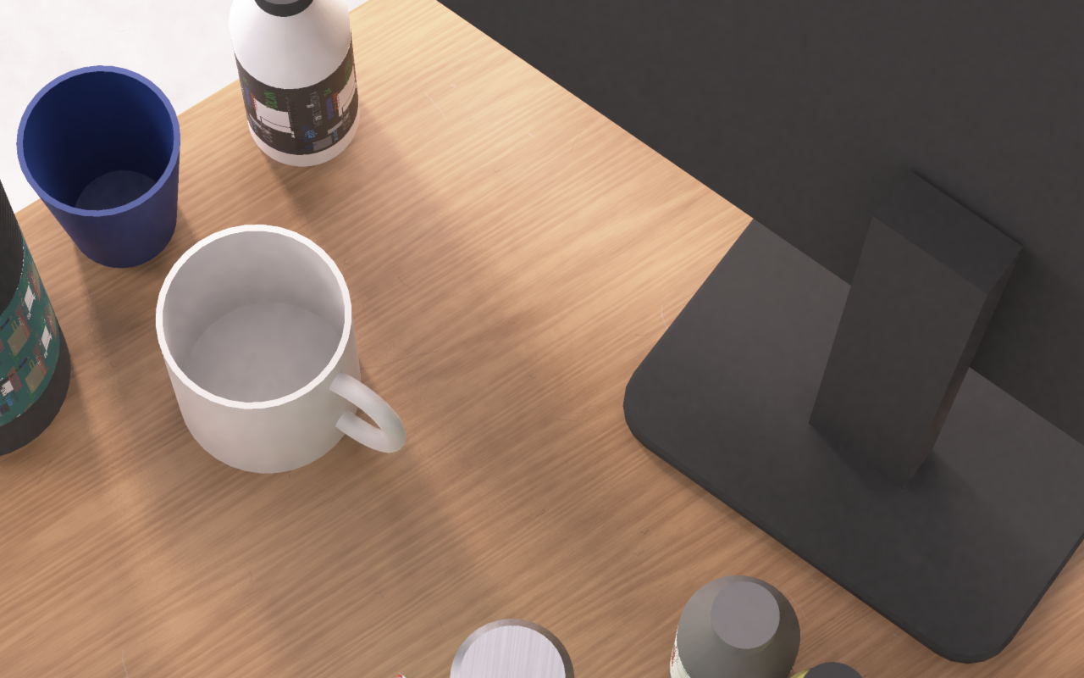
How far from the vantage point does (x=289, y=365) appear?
4.869 ft

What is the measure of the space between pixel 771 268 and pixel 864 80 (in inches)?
12.51

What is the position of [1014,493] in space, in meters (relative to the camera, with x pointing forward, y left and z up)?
(1.461, -0.225, -0.074)

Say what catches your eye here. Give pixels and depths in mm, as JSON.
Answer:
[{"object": "bottle", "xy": [736, 631], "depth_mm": 1329}, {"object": "cup", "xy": [105, 162], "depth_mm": 1507}]

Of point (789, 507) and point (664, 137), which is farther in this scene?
point (789, 507)

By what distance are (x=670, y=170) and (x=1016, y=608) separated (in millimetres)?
276

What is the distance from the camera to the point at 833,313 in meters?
1.490

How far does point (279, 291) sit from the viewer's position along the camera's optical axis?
148.0 centimetres

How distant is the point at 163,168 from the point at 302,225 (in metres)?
0.075

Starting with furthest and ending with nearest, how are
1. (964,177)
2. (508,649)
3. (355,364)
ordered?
(355,364) > (508,649) > (964,177)

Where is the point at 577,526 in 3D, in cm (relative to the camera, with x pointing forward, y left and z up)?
(146.4, -1.7, -8.9)

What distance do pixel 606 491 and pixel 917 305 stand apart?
25.6cm

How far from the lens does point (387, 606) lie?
1449 millimetres

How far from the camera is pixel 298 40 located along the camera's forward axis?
1405 millimetres

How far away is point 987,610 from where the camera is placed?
4.731 feet

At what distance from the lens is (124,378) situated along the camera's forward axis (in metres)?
1.485

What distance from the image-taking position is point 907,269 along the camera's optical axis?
1.238 meters

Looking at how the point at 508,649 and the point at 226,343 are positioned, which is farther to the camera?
the point at 226,343
